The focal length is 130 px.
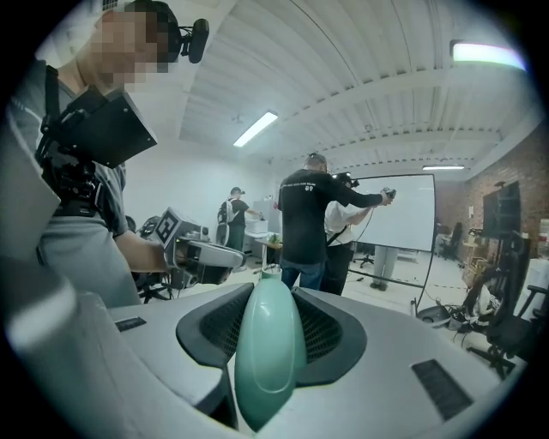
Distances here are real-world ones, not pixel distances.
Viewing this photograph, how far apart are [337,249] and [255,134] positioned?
282.8 centimetres

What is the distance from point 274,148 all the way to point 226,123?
77.70 inches

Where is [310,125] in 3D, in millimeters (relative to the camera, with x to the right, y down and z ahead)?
(1040, -2421, 2943)

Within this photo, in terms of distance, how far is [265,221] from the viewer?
12.121 feet

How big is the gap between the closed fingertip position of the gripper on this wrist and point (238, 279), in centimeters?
326.8

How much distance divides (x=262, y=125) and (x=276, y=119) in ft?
2.607

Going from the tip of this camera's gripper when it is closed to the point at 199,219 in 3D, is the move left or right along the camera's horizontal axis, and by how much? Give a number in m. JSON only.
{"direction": "left", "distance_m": 2.165}

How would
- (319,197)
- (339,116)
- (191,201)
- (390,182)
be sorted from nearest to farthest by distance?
(319,197), (390,182), (339,116), (191,201)

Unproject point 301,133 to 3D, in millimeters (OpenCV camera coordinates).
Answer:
(870, -2435, 3342)

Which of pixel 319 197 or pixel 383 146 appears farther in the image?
pixel 383 146

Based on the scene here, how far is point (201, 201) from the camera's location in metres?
3.661

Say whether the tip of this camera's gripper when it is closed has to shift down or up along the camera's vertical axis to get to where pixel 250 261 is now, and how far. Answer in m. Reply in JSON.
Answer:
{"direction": "down", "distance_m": 1.393}

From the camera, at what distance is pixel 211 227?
12.751ft

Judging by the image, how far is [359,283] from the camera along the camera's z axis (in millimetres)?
2486

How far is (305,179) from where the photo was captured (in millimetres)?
1101

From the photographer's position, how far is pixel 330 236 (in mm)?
1547

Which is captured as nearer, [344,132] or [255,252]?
[344,132]

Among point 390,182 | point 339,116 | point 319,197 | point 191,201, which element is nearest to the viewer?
point 319,197

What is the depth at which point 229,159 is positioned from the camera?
4143 mm

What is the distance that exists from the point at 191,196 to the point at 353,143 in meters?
5.270

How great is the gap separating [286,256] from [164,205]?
11.978 feet

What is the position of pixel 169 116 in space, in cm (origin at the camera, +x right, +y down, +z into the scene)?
(-252.8, -251.5, 223.2)

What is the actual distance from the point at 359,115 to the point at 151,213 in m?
5.780

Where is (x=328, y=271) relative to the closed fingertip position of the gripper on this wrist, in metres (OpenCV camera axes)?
(0.762, 0.656, 1.454)

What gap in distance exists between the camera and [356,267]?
346.8cm

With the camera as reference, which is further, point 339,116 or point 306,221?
point 339,116

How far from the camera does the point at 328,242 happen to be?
1548mm
